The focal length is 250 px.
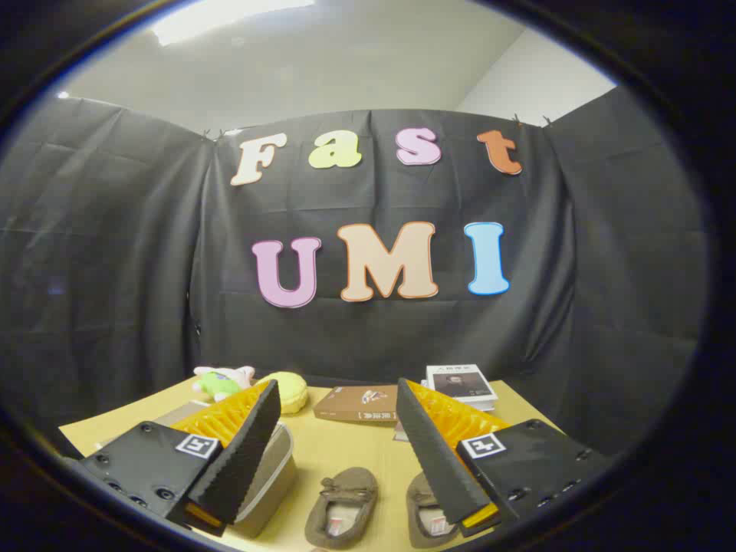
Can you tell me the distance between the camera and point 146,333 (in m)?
0.75

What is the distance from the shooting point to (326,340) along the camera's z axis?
36.38 inches

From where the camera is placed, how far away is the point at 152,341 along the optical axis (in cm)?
77.4

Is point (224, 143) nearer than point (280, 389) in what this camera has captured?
No

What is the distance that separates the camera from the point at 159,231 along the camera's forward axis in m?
0.82

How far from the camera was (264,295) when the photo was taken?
950 millimetres

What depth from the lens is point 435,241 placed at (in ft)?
2.94

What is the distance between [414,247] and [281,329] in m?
0.63

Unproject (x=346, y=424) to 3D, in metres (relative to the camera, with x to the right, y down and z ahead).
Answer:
(-0.045, 0.429, 0.530)

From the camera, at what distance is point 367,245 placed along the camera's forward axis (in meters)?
0.92

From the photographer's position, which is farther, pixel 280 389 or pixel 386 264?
pixel 386 264

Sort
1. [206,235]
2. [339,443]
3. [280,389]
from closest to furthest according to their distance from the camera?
1. [339,443]
2. [280,389]
3. [206,235]

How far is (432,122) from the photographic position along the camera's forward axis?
904mm

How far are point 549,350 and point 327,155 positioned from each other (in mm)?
1335

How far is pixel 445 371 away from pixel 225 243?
3.398 ft

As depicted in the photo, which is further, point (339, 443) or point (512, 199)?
point (512, 199)

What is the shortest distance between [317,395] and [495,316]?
714mm

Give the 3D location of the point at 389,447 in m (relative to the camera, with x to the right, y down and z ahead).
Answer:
(0.058, 0.424, 0.424)

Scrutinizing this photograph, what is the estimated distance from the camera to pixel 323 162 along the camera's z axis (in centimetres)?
94.3

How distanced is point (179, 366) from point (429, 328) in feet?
3.75

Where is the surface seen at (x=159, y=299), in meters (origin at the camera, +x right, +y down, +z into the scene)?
(-0.924, 0.109, 0.830)

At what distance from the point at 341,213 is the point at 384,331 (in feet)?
1.75

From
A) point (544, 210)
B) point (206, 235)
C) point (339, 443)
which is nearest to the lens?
point (339, 443)
